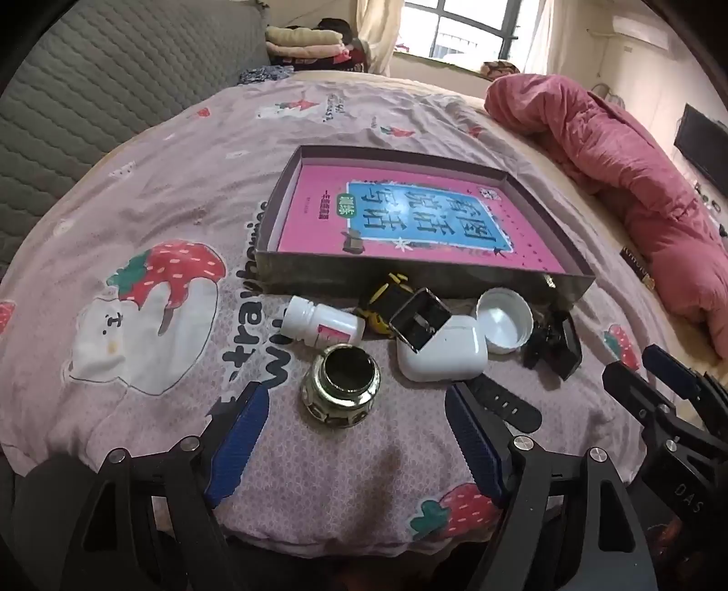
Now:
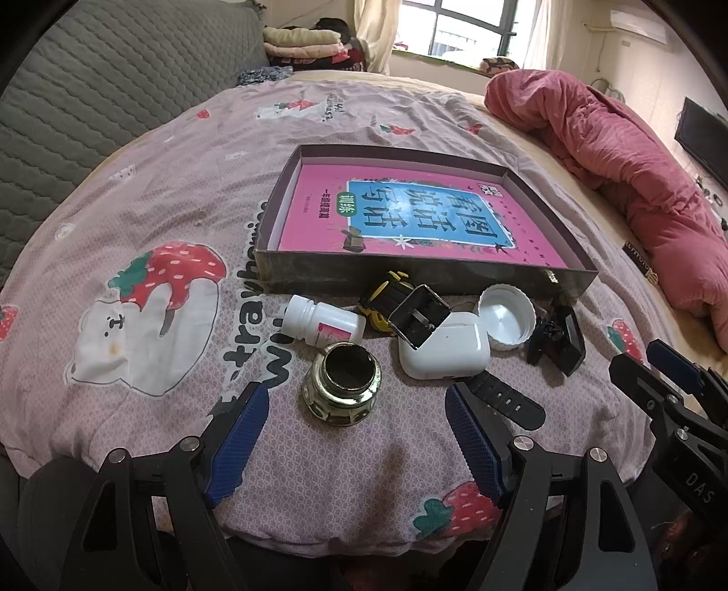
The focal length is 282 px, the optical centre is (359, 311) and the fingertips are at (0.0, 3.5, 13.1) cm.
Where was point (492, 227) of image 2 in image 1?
[490, 231]
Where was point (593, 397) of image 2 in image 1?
[589, 401]
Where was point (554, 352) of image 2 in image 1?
[551, 356]
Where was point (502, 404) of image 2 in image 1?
[499, 407]
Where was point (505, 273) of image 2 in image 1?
[503, 277]
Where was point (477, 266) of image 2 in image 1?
[476, 270]
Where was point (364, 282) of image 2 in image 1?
[363, 285]
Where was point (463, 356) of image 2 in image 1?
[462, 359]
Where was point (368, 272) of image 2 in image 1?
[367, 274]
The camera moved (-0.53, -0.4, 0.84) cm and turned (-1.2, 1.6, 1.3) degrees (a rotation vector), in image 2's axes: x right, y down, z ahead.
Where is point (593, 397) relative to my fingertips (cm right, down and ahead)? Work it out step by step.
In image 1: (589, 401)
Lens distortion: too large to triangulate
Depth ~ 15.9 cm
Right of the camera ~ 18.7 cm
Down from the camera ~ 6.9 cm
From the fingertips = (right, down, depth) - fingertips = (18.7, 6.9, 15.9) - (0.0, 3.5, 13.1) = (18.7, 3.4, 2.8) cm
Between the fingers? no
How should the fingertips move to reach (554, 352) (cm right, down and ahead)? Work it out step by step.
In image 1: (551, 356)
Lens distortion: too large to triangulate
Depth ~ 17.5 cm
Right of the camera ~ 14.8 cm
Down from the camera ~ 3.1 cm
From the fingertips = (right, down, depth) - fingertips = (14.8, 3.1, 17.5) - (0.0, 3.5, 13.1) = (14.8, -0.4, 4.4) cm
Between the fingers? no
